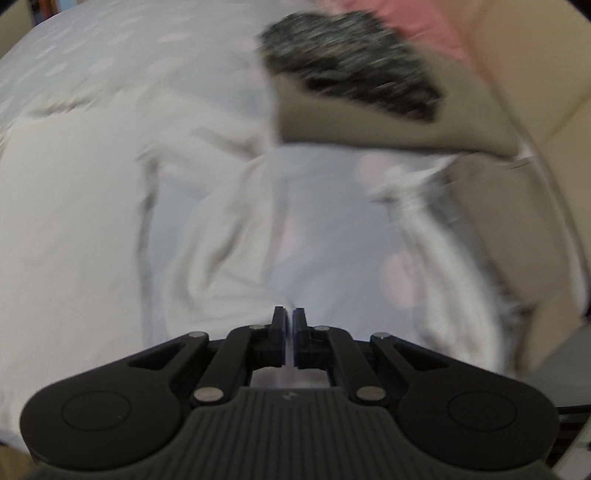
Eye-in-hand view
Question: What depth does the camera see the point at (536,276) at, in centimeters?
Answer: roughly 21.0 cm

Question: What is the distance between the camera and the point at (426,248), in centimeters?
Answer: roughly 28.7 cm

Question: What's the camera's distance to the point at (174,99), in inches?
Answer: roughly 15.3 in

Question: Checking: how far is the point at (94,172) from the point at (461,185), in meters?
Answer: roughly 0.466 m

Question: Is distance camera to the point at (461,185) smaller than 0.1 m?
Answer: no

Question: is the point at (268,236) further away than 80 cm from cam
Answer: no

